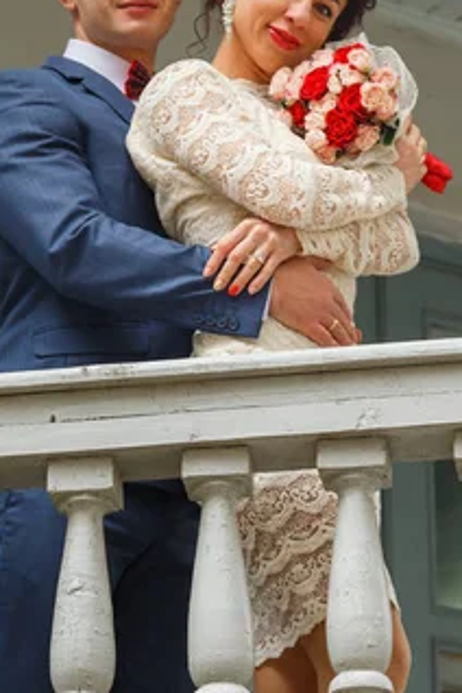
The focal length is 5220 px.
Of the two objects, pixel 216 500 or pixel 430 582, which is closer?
pixel 216 500

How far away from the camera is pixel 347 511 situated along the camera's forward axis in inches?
266

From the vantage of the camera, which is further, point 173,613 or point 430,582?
point 430,582

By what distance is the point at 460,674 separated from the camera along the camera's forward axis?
40.1 feet

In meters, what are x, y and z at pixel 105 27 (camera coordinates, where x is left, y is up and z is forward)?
(0.20, 0.50, 8.14)

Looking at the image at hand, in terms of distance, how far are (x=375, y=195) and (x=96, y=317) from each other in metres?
0.45

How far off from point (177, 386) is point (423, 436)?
336 mm

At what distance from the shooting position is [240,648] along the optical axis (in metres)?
6.60

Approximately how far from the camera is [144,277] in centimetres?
735

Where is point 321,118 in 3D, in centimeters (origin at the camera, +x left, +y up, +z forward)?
(-13, 33, 759)

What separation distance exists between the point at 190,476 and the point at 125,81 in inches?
55.8

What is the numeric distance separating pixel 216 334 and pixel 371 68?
0.47 m

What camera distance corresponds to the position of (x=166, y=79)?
7693 millimetres

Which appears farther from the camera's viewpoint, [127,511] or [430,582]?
[430,582]

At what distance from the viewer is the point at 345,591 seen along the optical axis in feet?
21.8

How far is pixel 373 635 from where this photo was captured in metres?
6.57

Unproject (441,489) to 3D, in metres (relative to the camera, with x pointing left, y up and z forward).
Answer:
(-0.51, -0.34, 12.53)

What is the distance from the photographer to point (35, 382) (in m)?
6.88

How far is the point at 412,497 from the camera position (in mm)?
12378

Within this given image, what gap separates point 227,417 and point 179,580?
76cm

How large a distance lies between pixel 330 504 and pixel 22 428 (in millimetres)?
687
